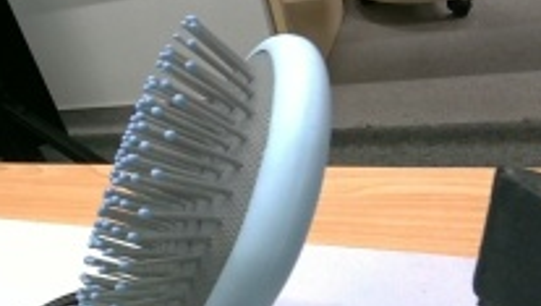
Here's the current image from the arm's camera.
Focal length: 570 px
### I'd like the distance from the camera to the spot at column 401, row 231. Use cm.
I'd estimate 37.3 centimetres.

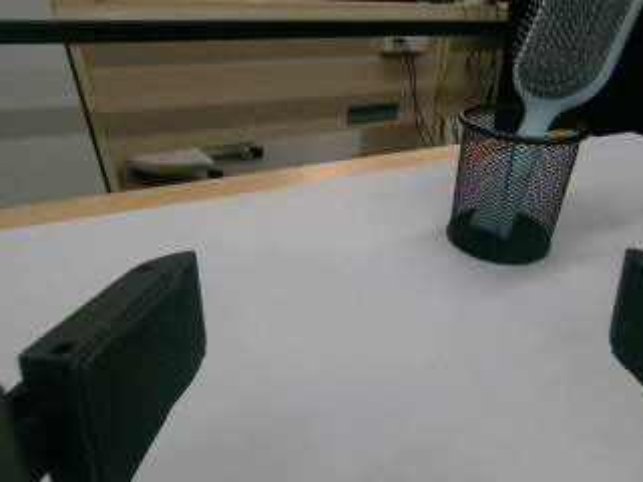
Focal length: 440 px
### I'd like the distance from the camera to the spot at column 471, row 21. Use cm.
I'd estimate 123.9 centimetres.

